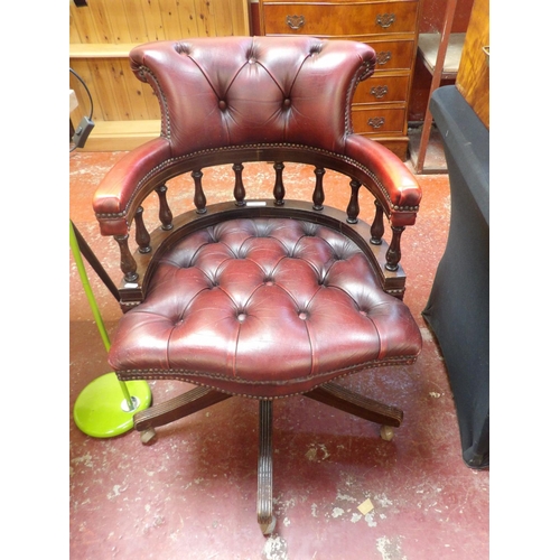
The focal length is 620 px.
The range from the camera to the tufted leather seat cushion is 107.9 cm.
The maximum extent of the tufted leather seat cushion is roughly 49.5 cm.
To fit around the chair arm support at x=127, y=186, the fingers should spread 7.3 cm.
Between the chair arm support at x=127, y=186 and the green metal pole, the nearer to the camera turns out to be the chair arm support.
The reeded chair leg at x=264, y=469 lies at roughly 121.6 cm from the camera.
